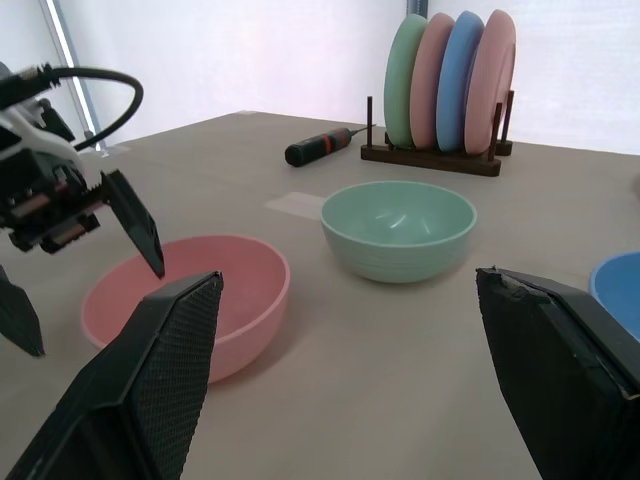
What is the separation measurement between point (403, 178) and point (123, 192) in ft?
1.296

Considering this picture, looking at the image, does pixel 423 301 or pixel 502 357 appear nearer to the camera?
pixel 502 357

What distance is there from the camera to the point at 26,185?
0.683 feet

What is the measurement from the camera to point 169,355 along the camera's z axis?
0.069 metres

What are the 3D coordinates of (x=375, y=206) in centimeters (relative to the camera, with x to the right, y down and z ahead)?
(6.0, -3.3, 38.9)

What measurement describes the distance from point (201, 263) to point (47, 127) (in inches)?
5.29

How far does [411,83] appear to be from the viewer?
530 millimetres

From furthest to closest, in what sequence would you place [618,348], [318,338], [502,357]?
1. [318,338]
2. [502,357]
3. [618,348]

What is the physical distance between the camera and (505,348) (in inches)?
3.37

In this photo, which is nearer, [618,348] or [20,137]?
[618,348]

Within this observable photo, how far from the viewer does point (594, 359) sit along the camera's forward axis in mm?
62

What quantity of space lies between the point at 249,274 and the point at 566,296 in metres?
0.251

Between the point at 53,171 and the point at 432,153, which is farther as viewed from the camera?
the point at 432,153

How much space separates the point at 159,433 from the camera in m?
0.065

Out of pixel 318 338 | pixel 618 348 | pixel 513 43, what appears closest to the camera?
pixel 618 348

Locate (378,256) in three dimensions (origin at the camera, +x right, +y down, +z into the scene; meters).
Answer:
(0.047, 0.012, 0.292)

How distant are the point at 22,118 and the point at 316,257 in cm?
24.5

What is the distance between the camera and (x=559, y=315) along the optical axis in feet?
0.230

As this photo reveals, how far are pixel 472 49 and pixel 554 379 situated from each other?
0.522 m

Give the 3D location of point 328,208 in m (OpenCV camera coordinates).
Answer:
(0.012, -0.028, 0.349)

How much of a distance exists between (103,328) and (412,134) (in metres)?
0.465

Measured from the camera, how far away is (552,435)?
69mm

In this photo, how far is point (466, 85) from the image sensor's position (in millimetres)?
502
